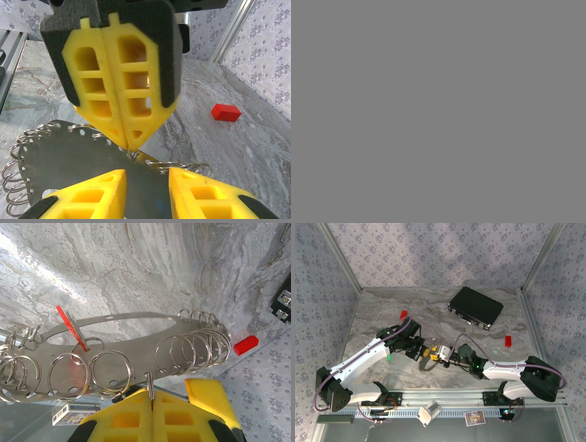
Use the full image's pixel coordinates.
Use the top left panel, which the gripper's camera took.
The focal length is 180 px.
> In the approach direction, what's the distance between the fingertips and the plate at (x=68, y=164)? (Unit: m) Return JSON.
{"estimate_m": 0.038}
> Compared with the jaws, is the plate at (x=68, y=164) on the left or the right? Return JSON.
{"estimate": "left"}
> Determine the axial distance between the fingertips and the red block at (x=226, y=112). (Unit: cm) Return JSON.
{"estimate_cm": 30.7}
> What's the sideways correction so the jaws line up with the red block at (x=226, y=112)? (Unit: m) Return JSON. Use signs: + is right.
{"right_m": 0.191}
